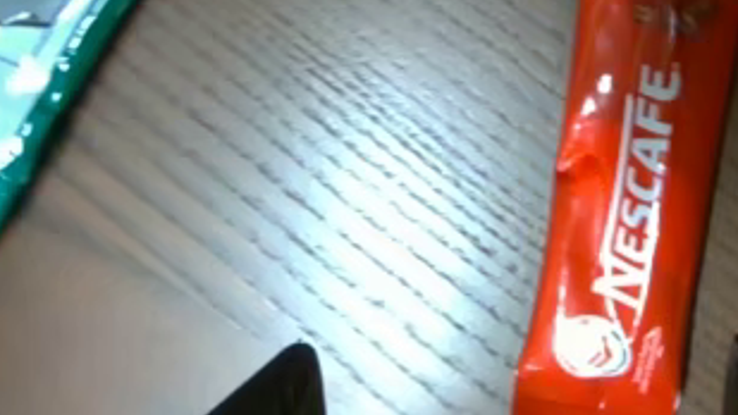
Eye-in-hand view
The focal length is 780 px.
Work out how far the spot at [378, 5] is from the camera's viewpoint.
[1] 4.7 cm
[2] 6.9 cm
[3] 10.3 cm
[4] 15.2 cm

[4] 15.2 cm

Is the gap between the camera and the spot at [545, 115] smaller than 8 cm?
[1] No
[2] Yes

[1] No

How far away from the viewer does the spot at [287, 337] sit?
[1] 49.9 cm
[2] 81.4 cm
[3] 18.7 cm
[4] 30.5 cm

[3] 18.7 cm

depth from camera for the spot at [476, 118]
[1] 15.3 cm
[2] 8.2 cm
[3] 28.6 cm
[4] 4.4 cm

[1] 15.3 cm

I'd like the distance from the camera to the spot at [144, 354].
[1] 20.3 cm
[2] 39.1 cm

[1] 20.3 cm

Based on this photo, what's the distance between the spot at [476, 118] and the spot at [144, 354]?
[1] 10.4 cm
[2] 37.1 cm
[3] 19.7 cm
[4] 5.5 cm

[1] 10.4 cm

